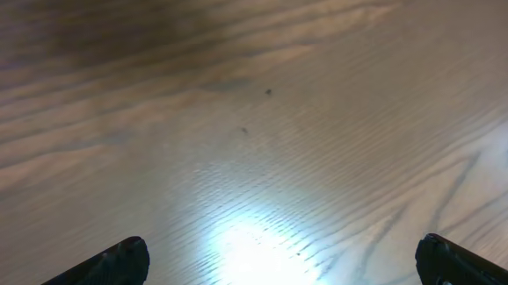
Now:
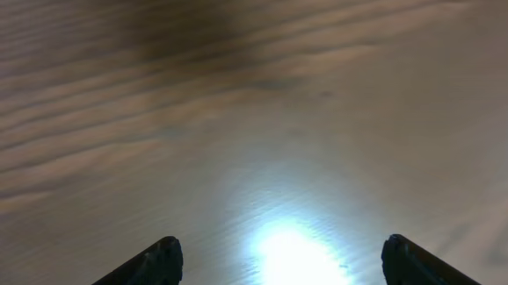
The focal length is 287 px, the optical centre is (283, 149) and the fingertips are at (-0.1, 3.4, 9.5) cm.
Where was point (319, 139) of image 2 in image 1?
[263, 135]
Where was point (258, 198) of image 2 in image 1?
[207, 197]
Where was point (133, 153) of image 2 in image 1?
[75, 162]
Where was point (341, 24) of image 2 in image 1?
[279, 27]
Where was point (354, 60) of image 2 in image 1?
[293, 59]
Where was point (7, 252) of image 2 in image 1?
out of view
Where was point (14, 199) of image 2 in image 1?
out of view
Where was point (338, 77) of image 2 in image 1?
[279, 76]
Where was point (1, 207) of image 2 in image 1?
out of view
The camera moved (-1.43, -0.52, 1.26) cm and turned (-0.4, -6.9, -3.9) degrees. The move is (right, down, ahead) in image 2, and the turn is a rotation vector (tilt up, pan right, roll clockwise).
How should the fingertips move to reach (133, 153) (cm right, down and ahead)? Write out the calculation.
Match in image 1: (75, 162)
Lens distortion: small
Corrected for the turn = (75, 162) rotated by (0.4, 6.9, 3.9) degrees = (123, 147)
Disparity in x = 123 - 133 = -10 px
Pixels from centre = 123 - 283 = -160 px
Depth = (focal length * move right - pixels from centre * move ahead) / disparity = (287 * (-1.43) - (-160) * 1.26) / (-10) = (-410.41 - (-201.6)) / (-10) = -208.81 / (-10) = 20.9 cm
Right of the camera = (x - centre x) * depth / focal length = (133 - 283) * 20.9 / 287 = -10.9 cm
Down from the camera = (y - centre y) * depth / focal length = (153 - 149) * 20.9 / 287 = 0.3 cm
From the fingertips = (right, down, depth) - fingertips = (-10.9, 0.3, 20.9) - (-0.1, 3.4, 9.5) = (-10.8, -3.1, 11.4) cm
Would closing now pinch that exact spot? no
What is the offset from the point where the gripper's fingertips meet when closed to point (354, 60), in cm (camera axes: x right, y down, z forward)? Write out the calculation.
Match in image 1: (293, 59)
Lens distortion: small
Corrected for the turn = (293, 59) rotated by (0.4, 6.9, 3.9) degrees = (334, 58)
Disparity in x = 334 - 354 = -20 px
Pixels from centre = 334 - 283 = 51 px
Depth = (focal length * move right - pixels from centre * move ahead) / disparity = (287 * (-1.43) - 51 * 1.26) / (-20) = (-410.41 - 64.26) / (-20) = -474.67 / (-20) = 23.7 cm
Right of the camera = (x - centre x) * depth / focal length = (354 - 283) * 23.7 / 287 = 5.9 cm
Down from the camera = (y - centre y) * depth / focal length = (60 - 149) * 23.7 / 287 = -7.3 cm
From the fingertips = (right, down, depth) - fingertips = (5.9, -7.3, 23.7) - (-0.1, 3.4, 9.5) = (6.0, -10.7, 14.2) cm
Would closing now pinch that exact spot? no
